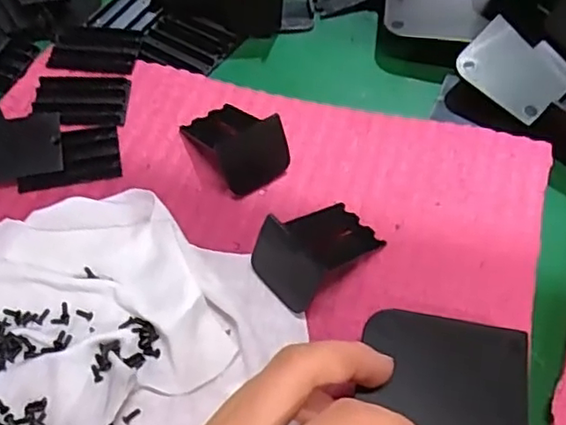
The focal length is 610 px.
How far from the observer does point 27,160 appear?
326 millimetres

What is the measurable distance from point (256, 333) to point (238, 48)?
0.660 ft

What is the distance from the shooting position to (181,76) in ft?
1.225

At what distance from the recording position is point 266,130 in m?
0.318

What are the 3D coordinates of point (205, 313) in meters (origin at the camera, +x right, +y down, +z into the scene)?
(-0.036, 0.046, 0.282)

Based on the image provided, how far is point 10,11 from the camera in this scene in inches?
15.46

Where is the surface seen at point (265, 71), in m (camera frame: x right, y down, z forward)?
(-0.011, -0.088, 0.385)

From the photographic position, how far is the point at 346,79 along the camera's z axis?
0.386 metres

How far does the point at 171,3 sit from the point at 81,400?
0.885ft

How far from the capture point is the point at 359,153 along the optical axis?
34.3cm

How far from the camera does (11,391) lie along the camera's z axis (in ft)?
0.866

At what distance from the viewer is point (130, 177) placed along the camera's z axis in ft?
1.085

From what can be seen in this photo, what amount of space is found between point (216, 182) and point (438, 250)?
12.1 centimetres

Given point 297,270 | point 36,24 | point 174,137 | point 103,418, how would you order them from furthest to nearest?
point 36,24 > point 174,137 > point 297,270 > point 103,418

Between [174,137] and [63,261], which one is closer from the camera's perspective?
[63,261]

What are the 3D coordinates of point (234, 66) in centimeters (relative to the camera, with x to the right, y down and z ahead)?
(-3.0, -9.2, 38.6)

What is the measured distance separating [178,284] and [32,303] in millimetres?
69

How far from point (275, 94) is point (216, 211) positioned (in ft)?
0.298

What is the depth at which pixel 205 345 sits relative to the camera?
0.891 ft

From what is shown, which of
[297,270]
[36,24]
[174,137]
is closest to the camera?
[297,270]

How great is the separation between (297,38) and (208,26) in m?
0.059

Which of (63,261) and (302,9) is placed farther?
(302,9)
